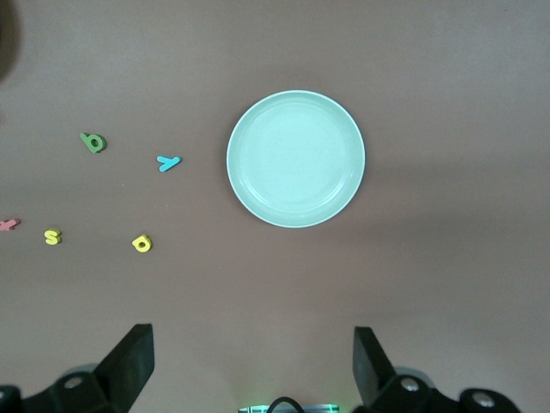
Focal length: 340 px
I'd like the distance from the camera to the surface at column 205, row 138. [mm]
The surface at column 205, row 138 sits about 506mm away.
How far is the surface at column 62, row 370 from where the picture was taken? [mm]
It's about 633mm away.
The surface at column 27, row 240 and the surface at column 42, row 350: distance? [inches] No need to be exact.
Looks like 9in.
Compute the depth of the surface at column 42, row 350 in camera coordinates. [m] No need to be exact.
Its depth is about 0.62m.
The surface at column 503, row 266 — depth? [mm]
Close to 562mm.
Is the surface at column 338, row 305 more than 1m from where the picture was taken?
No
